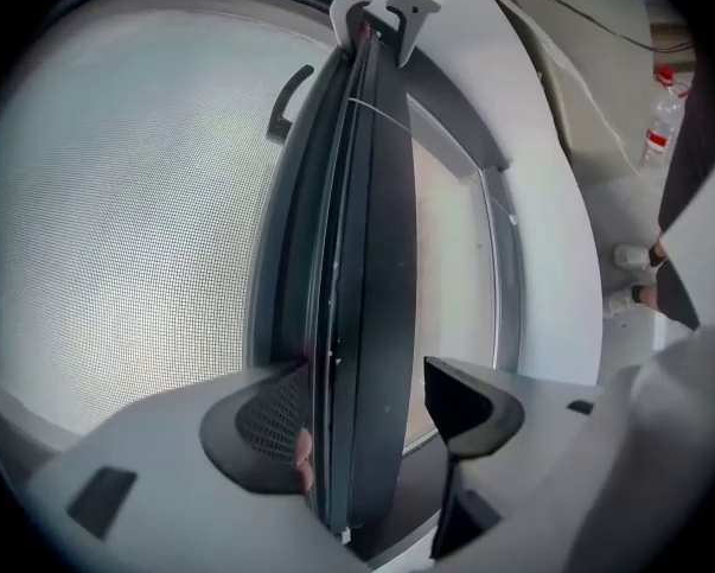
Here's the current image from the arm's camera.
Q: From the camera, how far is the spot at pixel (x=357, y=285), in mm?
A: That's 127 mm.
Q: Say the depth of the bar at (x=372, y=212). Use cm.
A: The camera is 13.7 cm from the bar at (x=372, y=212).
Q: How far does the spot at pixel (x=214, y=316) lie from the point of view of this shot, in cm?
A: Estimated at 13.2 cm.
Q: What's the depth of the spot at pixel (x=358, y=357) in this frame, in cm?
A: That's 12.5 cm.
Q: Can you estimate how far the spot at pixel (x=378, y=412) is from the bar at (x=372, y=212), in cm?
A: roughly 16.5 cm
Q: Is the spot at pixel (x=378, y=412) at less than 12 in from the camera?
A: yes
